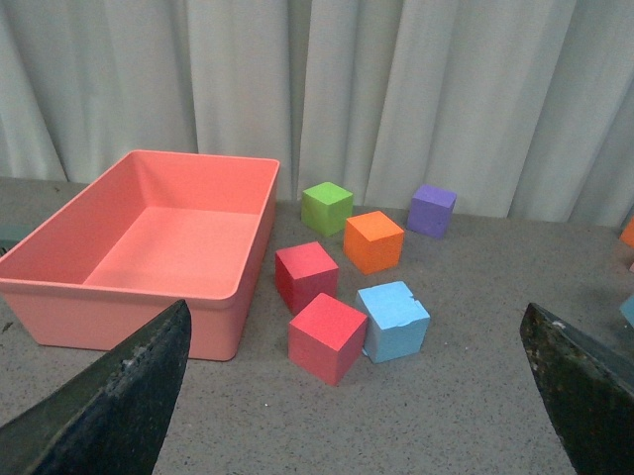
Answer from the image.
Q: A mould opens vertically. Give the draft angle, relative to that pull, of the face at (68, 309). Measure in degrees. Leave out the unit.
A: 6
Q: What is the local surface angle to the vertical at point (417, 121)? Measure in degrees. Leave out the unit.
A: 4
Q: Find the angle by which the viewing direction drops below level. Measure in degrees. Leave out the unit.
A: 33
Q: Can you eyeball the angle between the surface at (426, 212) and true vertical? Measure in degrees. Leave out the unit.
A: 1
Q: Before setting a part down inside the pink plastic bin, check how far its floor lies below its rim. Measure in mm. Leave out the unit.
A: 100
